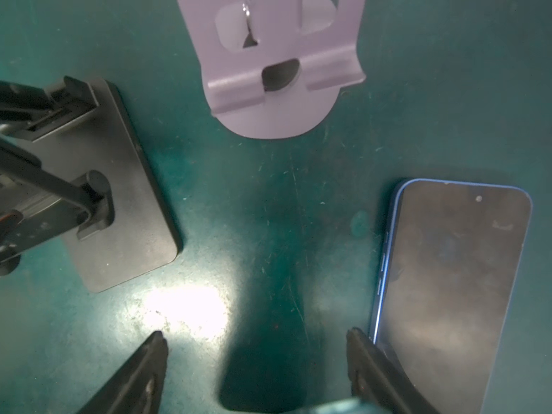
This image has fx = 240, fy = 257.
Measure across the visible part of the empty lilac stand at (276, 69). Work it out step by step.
Actual span ≈ 6.0 cm
Edges: (201, 69), (362, 69)
Span in the image = 362 − 201 = 161 px
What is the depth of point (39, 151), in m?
0.153
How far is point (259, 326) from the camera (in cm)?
16.1
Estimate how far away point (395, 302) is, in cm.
14.6
